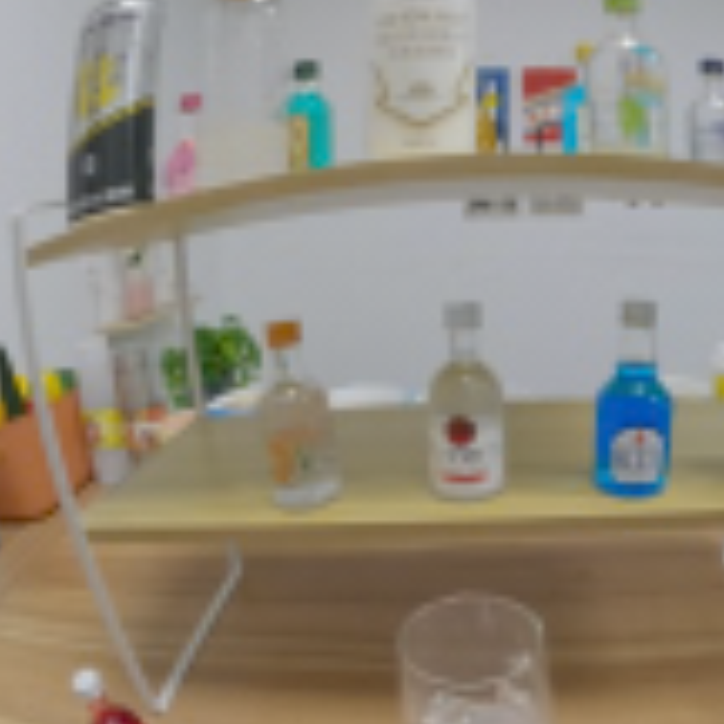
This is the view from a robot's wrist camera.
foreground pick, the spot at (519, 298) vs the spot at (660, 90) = The spot at (660, 90)
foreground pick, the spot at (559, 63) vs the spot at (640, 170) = The spot at (640, 170)
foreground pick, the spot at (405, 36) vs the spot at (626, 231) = The spot at (405, 36)
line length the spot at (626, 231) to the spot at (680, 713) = 1.897 m
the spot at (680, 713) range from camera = 0.282 m
